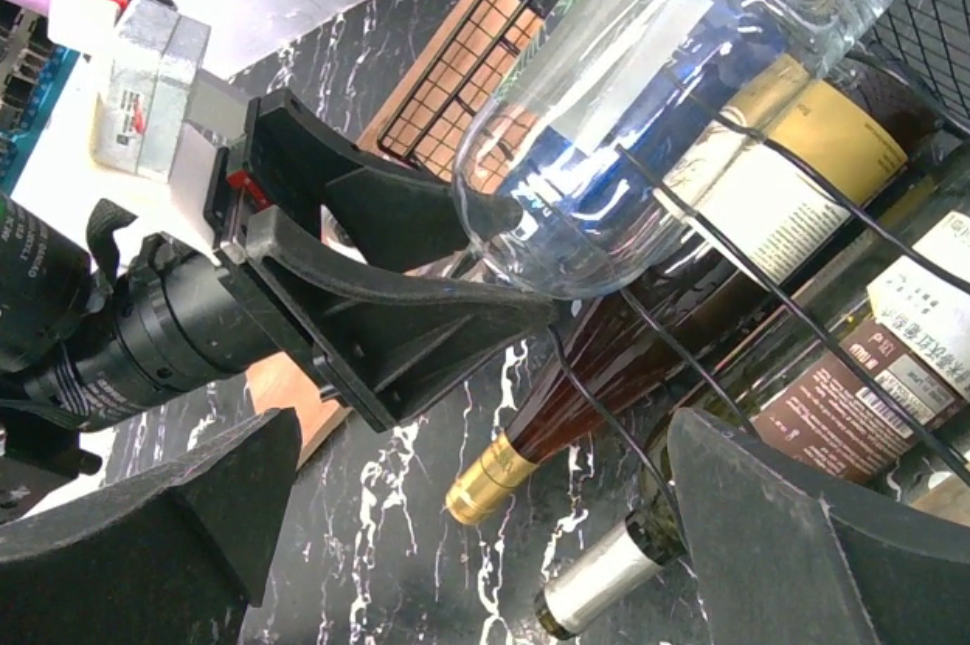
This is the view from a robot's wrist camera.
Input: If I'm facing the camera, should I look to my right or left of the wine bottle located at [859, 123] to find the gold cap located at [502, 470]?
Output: right
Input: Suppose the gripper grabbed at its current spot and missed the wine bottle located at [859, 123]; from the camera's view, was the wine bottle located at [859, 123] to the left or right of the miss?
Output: right
